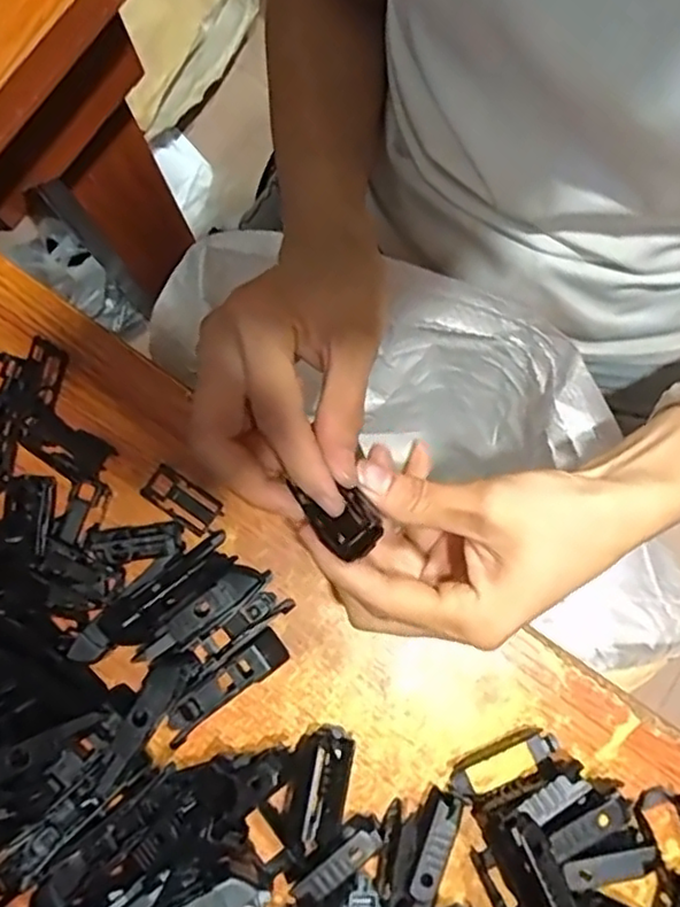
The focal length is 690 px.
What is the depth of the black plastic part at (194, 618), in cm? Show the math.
Endpoints: (142, 661), (257, 571)
True size ≈ 7.0 cm
Apparent size = √((257 − 142)² + (661 − 571)²) = 146 px
Depth = focal length × true size / apparent size = 690 × 7.0 / 146 = 33.1 cm
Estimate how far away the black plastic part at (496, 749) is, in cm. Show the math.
Endpoints: (447, 787), (552, 735)
True size ≈ 5.5 cm
Apparent size = √((552 − 447)² + (787 − 735)²) = 117 px
Depth = focal length × true size / apparent size = 690 × 5.5 / 117 = 32.4 cm
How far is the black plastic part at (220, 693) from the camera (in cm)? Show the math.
Endpoints: (170, 728), (280, 640)
True size ≈ 6.7 cm
Apparent size = √((280 − 170)² + (728 − 640)²) = 141 px
Depth = focal length × true size / apparent size = 690 × 6.7 / 141 = 32.8 cm
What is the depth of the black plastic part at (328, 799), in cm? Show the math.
Endpoints: (323, 726), (311, 855)
True size ≈ 6.0 cm
Apparent size = √((323 − 311)² + (855 − 726)²) = 130 px
Depth = focal length × true size / apparent size = 690 × 6.0 / 130 = 31.8 cm
